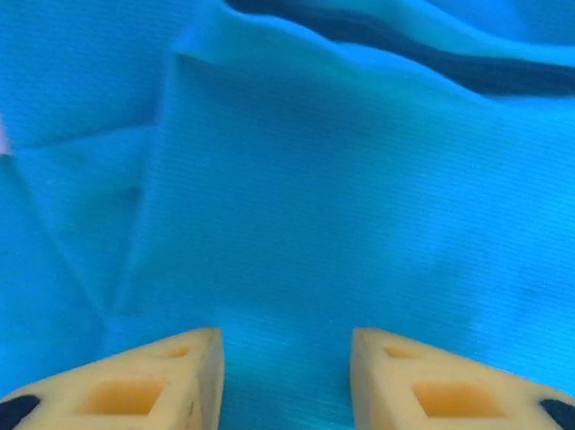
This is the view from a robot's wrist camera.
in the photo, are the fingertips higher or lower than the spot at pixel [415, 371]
higher
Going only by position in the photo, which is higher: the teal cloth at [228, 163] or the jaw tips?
the teal cloth at [228, 163]
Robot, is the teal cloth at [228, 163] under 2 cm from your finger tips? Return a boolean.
false
